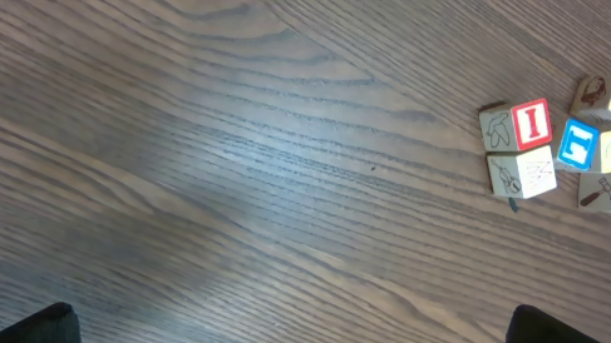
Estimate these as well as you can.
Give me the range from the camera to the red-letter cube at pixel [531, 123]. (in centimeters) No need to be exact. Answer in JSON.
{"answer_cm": 28}
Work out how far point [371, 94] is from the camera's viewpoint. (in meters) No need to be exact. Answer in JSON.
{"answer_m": 0.28}
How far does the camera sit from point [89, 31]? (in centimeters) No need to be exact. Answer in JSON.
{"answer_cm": 22}
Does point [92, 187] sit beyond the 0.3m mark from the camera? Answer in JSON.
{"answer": false}
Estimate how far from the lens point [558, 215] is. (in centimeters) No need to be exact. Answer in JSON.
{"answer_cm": 33}
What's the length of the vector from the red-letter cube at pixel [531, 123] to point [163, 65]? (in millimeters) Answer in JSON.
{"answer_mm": 239}
